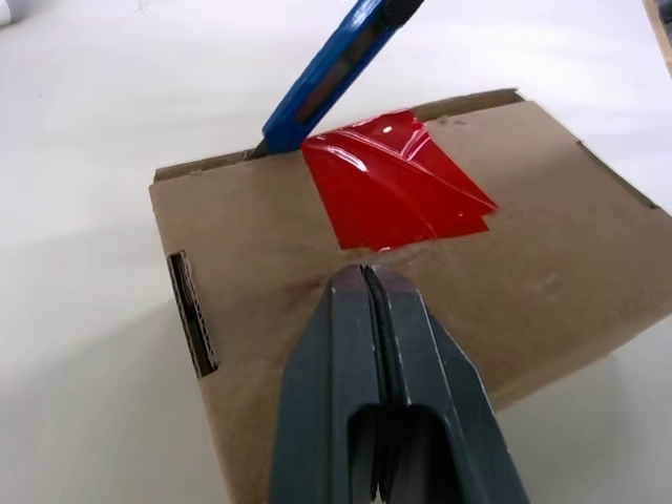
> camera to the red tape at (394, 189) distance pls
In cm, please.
It's 12.6 cm away.
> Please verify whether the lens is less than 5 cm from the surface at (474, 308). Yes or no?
No
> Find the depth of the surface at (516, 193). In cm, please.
It's roughly 12.7 cm from the lens.
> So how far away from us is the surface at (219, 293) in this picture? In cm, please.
It's 10.3 cm away.
